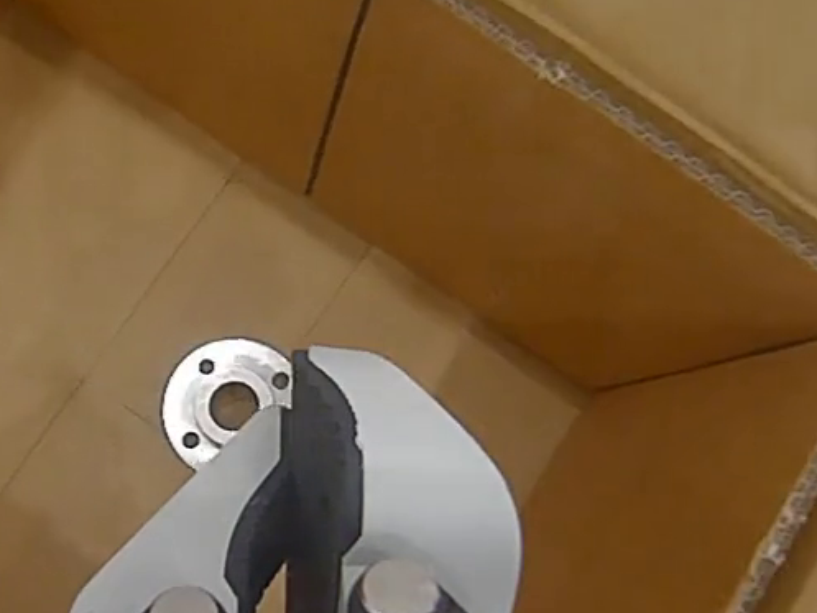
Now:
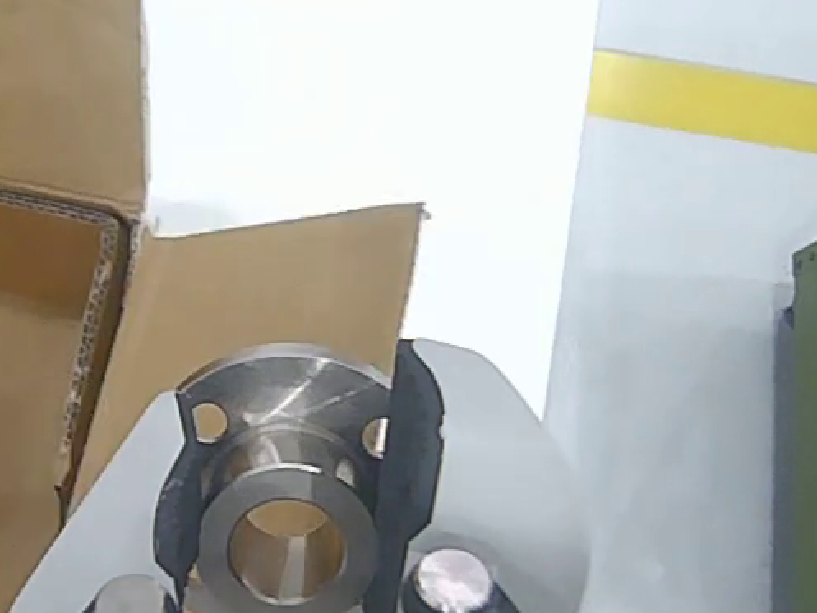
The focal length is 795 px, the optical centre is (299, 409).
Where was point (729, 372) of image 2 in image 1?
out of view
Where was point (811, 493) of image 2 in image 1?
out of view
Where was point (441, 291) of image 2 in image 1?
out of view
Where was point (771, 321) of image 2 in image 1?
out of view
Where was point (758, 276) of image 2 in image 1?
out of view
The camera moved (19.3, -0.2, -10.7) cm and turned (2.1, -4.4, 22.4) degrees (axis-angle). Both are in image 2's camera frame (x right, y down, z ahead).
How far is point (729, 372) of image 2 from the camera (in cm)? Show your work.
Same point in image 1: out of view, so can't triangulate
Depth ~ 102.2 cm
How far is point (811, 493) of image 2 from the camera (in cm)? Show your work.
Same point in image 1: out of view, so can't triangulate
Depth ~ 85.8 cm
